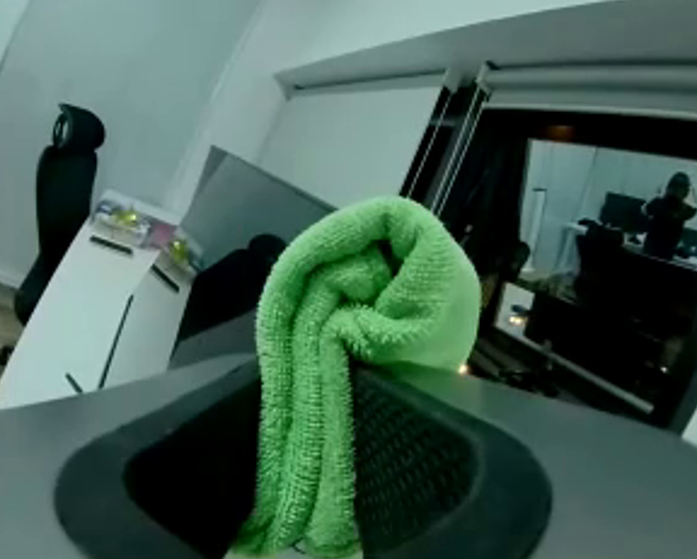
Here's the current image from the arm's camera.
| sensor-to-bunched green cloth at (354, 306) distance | 9.9 centimetres |
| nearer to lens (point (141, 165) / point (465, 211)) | Point (465, 211) |
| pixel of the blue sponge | Not in view |
